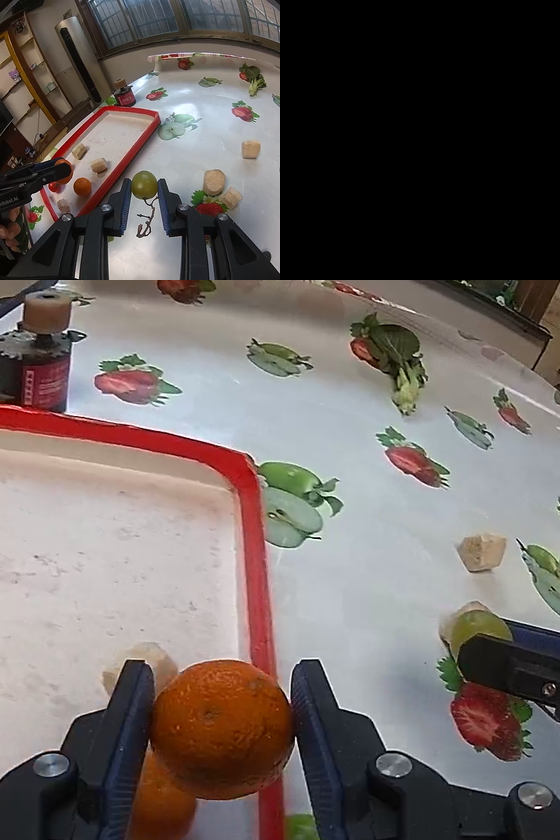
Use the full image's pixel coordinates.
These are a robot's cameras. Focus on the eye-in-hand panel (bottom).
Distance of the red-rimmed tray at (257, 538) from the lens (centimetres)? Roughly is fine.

26 cm

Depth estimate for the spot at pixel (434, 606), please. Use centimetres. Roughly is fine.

31 cm

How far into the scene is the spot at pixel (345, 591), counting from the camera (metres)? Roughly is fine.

0.30 m

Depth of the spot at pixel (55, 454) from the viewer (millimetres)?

281 mm

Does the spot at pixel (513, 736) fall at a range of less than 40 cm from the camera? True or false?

true

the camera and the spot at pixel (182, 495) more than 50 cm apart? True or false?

false

